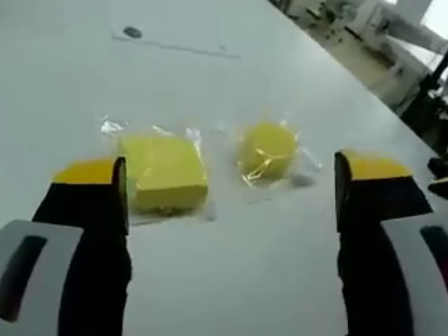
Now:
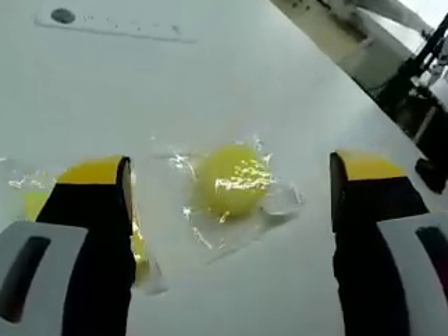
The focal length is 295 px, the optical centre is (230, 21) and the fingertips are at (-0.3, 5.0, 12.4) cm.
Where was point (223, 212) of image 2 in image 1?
[262, 170]
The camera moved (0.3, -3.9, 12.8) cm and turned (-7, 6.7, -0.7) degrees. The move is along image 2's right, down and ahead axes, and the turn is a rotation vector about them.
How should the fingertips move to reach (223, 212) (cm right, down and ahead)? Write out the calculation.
Match in image 1: (262, 170)
Lens distortion: too large to triangulate
Estimated depth ≈ 25.7 cm
Right of the camera ≈ -0.8 cm
Down from the camera ≈ 19.6 cm
From the fingertips = (right, down, depth) − fingertips = (-0.8, 19.6, 25.7) − (-0.3, 5.0, 12.4) = (-0.5, 14.6, 13.3) cm
Between the fingers? no
